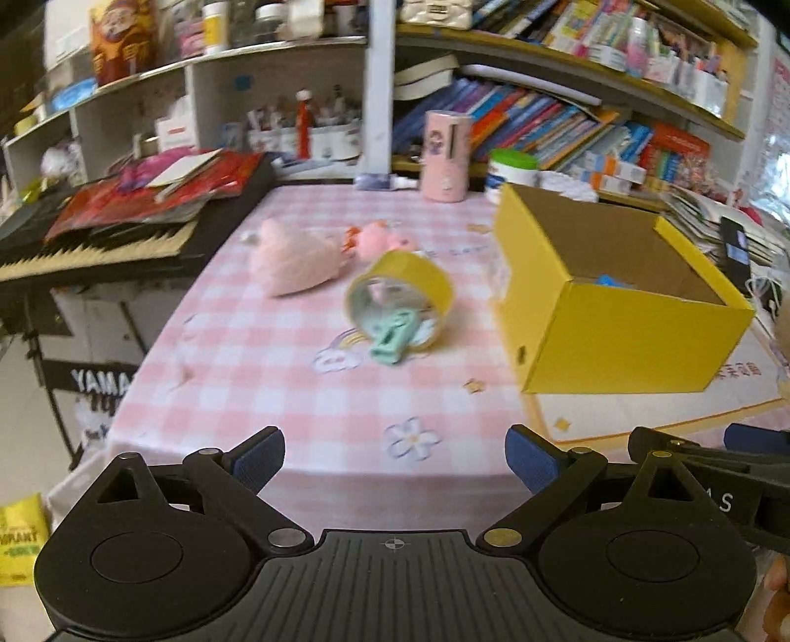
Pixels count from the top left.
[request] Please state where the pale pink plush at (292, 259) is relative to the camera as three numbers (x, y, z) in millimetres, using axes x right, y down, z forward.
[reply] (-106, -83, 357)
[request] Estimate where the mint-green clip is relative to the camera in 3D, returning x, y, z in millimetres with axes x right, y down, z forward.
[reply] (2, -11, 327)
